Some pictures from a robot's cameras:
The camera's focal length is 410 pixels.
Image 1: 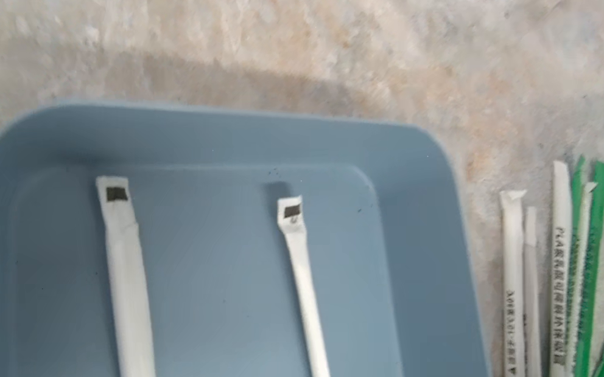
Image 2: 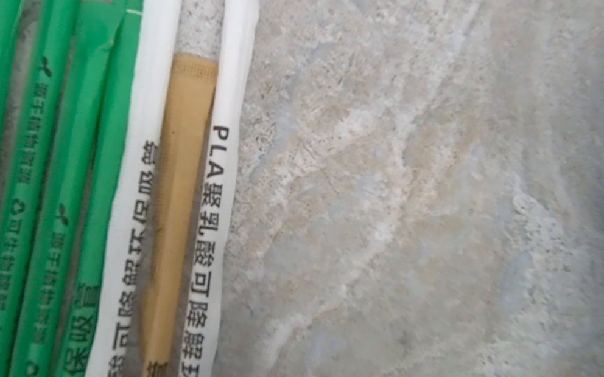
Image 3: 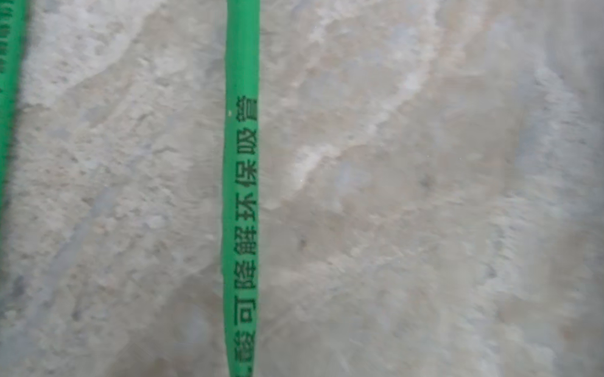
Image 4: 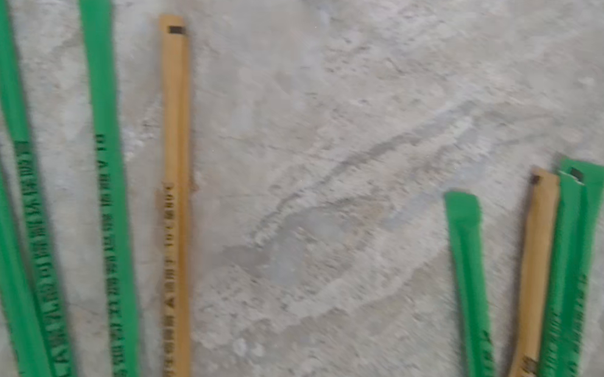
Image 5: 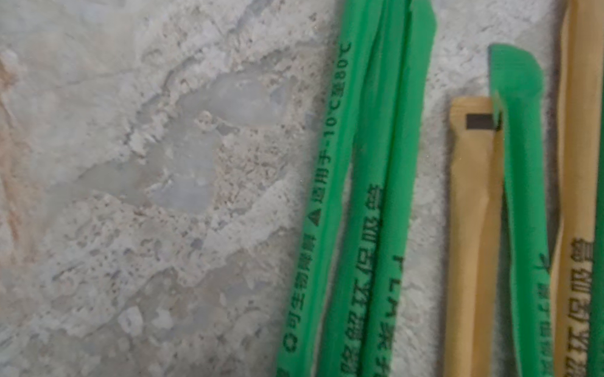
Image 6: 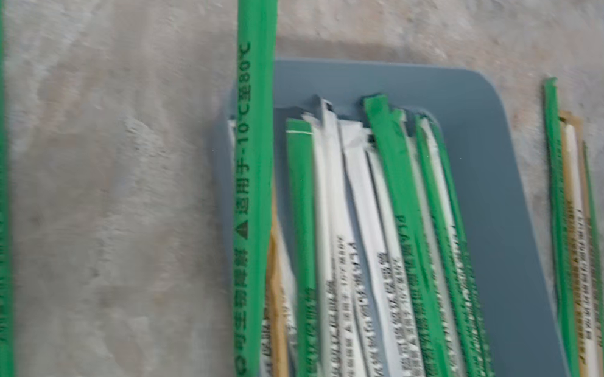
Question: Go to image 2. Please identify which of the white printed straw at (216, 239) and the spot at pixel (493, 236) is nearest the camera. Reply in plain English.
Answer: Of the two, the white printed straw at (216, 239) and the spot at pixel (493, 236), the one nearest the camera is the white printed straw at (216, 239).

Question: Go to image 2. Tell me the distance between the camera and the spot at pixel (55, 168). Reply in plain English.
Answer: The range from the camera to the spot at pixel (55, 168) is 10.2 cm.

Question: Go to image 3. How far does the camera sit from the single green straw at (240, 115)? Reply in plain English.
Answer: The camera sees the single green straw at (240, 115) at a depth of 10.8 cm.

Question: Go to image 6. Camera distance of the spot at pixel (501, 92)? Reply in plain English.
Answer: Seen from the camera, the spot at pixel (501, 92) lies at a depth of 33.0 cm.

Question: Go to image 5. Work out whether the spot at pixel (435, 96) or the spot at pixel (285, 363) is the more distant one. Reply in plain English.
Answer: Between the spot at pixel (435, 96) and the spot at pixel (285, 363), the greater distance from the camera belongs to the spot at pixel (435, 96).

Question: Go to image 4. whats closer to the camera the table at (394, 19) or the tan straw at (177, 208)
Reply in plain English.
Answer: In the comparison between the table at (394, 19) and the tan straw at (177, 208), the closer to the camera is the tan straw.

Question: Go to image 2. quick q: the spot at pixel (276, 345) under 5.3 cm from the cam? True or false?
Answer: false

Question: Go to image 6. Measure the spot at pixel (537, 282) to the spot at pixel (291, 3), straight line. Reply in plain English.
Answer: The segment joining the spot at pixel (537, 282) and the spot at pixel (291, 3) has a length of 20.5 cm.

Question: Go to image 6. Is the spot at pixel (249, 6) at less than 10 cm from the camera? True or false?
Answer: true

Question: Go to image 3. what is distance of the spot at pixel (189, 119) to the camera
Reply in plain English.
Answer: As far as I can tell, the spot at pixel (189, 119) is 11.3 cm from the camera.

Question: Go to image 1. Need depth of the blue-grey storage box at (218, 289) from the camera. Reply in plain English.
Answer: The distance from the camera to the blue-grey storage box at (218, 289) is 15.1 cm.

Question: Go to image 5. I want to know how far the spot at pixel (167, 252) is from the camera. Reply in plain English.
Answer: Measured from the camera, the spot at pixel (167, 252) is 9.7 cm away.

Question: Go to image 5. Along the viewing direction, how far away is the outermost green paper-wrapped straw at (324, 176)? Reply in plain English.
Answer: The outermost green paper-wrapped straw at (324, 176) has a depth from the camera of 10.5 cm.

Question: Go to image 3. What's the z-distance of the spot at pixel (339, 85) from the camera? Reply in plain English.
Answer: The camera depth at the spot at pixel (339, 85) is 12.8 cm.

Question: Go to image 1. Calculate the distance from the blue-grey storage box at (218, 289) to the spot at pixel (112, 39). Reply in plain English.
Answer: The actual distance between the blue-grey storage box at (218, 289) and the spot at pixel (112, 39) is close to 9.7 cm.

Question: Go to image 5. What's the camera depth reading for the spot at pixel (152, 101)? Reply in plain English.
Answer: From where the picture was taken, the spot at pixel (152, 101) is about 9.8 cm away.

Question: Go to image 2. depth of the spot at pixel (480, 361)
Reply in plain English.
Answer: The camera depth at the spot at pixel (480, 361) is 13.5 cm.

